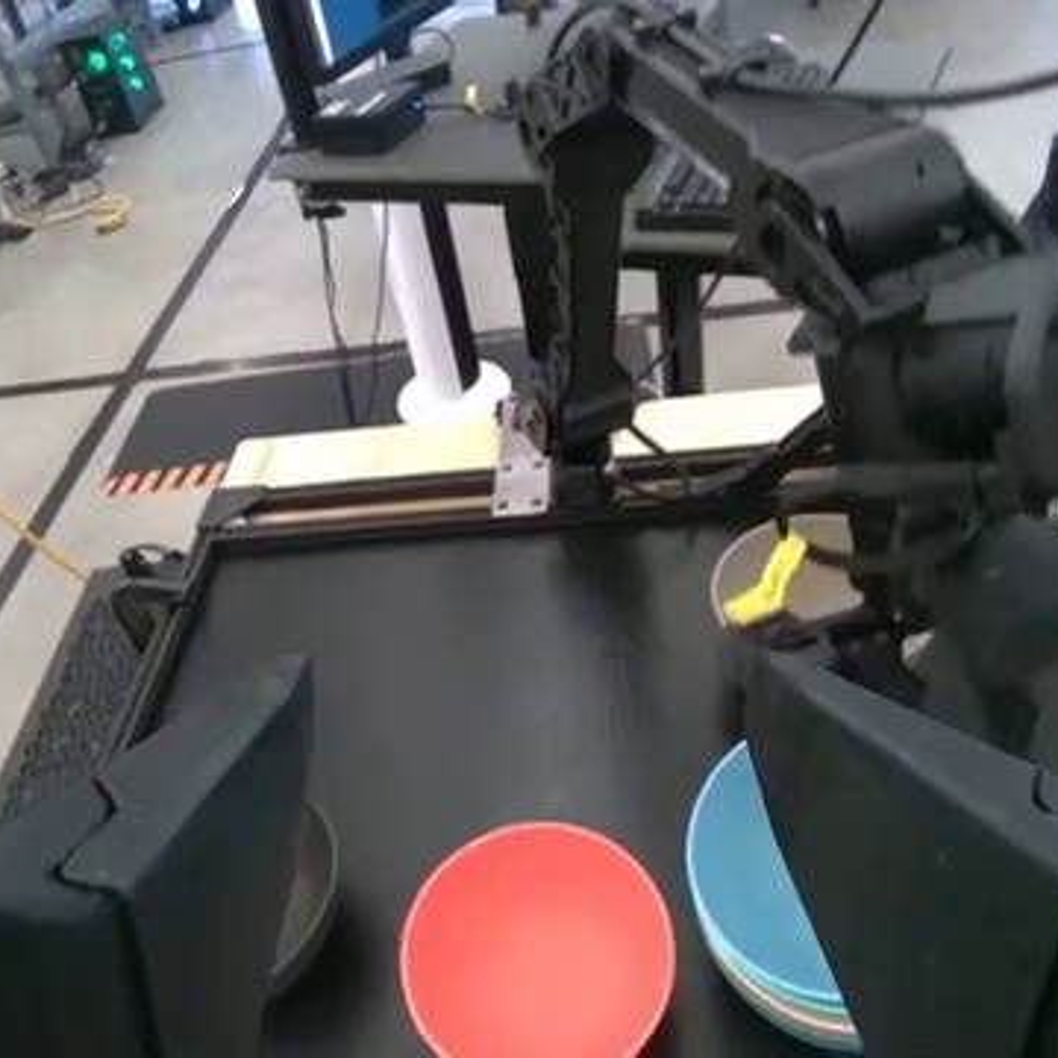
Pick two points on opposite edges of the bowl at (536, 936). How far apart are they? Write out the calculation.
Real span ≈ 15.0 cm
Edges: (404, 940), (671, 940)
Span in the image = 671 - 404 = 267 px
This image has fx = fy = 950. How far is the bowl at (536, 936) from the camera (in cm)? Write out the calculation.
Distance = focal length · real span / span in the image = 950 · 15.0 / 267 = 53.4 cm
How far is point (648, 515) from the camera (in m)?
0.86
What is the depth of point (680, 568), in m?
0.81
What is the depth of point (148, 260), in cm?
379.4
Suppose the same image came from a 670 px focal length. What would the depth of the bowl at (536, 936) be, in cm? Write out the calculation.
Distance = focal length · real span / span in the image = 670 · 15.0 / 267 = 37.6 cm
